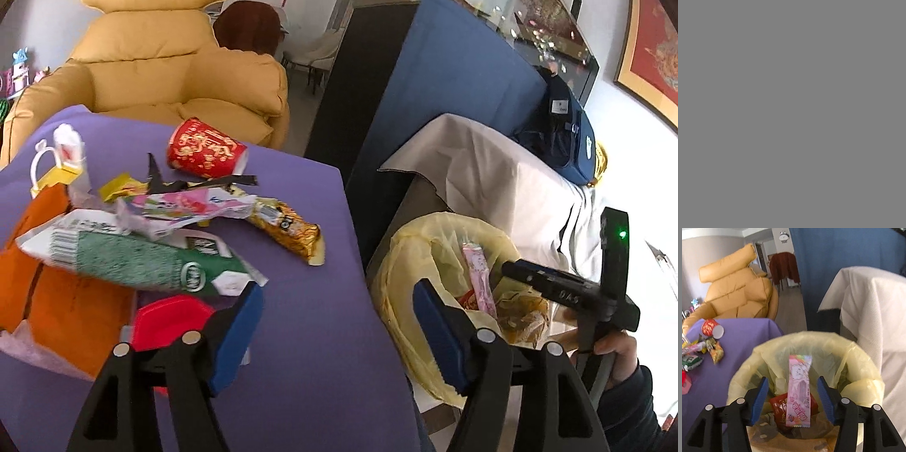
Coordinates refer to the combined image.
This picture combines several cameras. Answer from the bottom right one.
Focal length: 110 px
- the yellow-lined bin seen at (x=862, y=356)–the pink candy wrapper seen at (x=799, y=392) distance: 109 millimeters
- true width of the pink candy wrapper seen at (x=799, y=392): 33 millimeters
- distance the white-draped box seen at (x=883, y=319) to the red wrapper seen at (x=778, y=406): 265 millimeters
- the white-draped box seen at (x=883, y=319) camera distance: 174 millimeters
